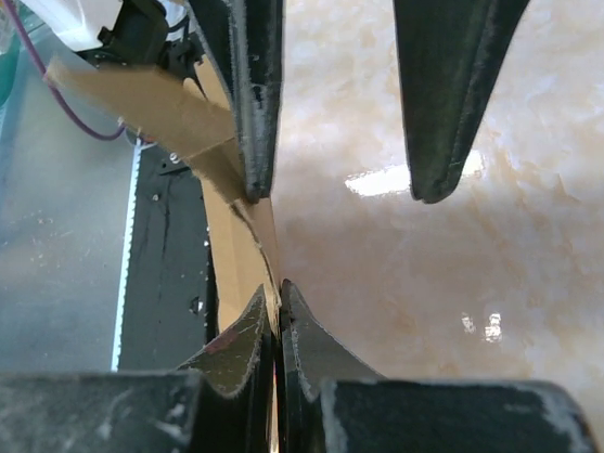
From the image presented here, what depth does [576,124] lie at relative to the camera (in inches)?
12.94

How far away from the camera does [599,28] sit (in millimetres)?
342

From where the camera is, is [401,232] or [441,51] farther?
[401,232]

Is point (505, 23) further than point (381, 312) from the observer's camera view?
No

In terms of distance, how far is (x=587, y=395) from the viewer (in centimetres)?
27.8

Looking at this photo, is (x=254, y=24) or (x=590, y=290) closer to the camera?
(x=254, y=24)

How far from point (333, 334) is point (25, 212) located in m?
0.529

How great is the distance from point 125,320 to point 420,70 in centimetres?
45.2

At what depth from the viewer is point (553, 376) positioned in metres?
0.288

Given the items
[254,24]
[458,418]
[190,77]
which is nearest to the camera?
[458,418]

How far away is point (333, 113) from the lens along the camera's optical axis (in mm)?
432

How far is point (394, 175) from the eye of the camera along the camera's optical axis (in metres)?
0.384

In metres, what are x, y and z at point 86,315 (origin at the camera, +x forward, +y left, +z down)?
(0.503, 0.262, 0.108)

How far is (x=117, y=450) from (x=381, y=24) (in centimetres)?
47.5

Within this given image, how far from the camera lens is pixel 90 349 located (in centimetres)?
48.3

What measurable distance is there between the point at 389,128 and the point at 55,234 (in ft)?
1.541

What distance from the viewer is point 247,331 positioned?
9.8 cm

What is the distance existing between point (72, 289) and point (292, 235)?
1.029 ft

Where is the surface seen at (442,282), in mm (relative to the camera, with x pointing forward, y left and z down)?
(339, -112, 44)

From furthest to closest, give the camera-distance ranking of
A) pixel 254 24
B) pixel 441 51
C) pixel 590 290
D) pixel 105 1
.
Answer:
pixel 105 1, pixel 590 290, pixel 441 51, pixel 254 24

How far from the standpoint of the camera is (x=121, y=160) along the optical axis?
1.831 ft

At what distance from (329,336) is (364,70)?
1.256ft

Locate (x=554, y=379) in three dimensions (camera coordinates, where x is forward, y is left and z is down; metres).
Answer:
(0.288, -0.171, 0.104)
